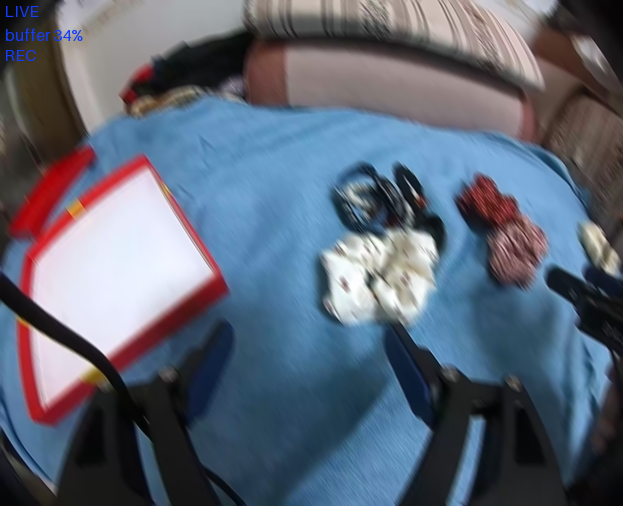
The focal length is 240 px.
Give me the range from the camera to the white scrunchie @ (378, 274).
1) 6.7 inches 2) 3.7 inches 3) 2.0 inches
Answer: 1)
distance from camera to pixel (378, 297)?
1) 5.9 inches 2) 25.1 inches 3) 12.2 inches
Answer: 1)
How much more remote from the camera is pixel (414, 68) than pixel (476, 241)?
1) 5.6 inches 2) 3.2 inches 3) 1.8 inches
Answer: 1)
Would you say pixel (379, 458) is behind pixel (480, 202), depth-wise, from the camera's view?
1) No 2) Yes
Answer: 1)
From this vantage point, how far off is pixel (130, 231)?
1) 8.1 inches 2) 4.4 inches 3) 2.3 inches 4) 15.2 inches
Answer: 1)
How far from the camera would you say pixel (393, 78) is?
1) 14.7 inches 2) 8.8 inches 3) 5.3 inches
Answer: 1)
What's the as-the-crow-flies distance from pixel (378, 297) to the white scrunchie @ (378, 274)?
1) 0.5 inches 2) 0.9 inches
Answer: 2)
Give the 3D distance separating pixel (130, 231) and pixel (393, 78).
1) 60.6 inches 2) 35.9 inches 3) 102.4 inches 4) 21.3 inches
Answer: 4)
